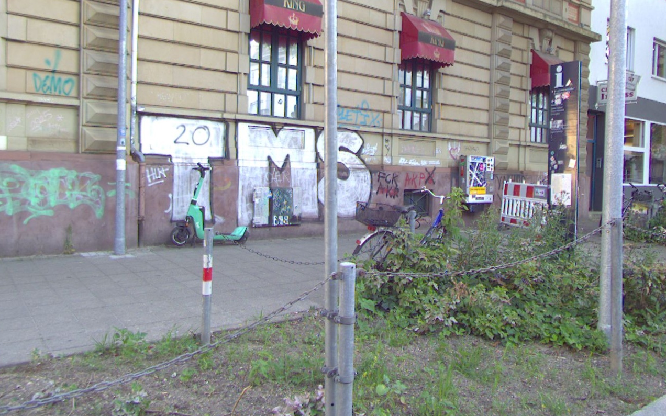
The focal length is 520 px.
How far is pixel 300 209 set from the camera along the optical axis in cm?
919

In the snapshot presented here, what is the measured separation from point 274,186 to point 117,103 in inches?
115

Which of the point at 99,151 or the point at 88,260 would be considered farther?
the point at 99,151

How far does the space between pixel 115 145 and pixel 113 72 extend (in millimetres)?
951

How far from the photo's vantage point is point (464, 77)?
1191 cm

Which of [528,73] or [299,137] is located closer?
[299,137]

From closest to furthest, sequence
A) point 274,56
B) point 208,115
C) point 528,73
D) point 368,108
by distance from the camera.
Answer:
point 208,115
point 274,56
point 368,108
point 528,73

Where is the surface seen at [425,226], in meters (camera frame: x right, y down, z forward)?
(1.00, 0.19, 5.63)

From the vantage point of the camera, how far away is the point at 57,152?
6613 millimetres

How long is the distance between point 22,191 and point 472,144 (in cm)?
935

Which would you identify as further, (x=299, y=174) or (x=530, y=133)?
(x=530, y=133)

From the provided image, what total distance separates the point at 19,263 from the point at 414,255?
448 cm

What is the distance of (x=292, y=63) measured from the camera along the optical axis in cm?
906

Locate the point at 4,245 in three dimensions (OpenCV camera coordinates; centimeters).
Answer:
(-410, 45, 632)

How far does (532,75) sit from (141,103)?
10108 mm

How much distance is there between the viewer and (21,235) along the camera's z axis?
21.1ft

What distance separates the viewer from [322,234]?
9.18 m

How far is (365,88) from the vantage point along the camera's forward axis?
33.2 ft

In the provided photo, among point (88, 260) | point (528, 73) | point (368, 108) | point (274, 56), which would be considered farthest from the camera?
point (528, 73)

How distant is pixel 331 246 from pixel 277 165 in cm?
176

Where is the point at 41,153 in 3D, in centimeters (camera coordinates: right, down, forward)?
(-376, -67, 648)

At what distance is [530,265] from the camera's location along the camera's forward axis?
5.43m

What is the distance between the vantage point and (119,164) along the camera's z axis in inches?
267
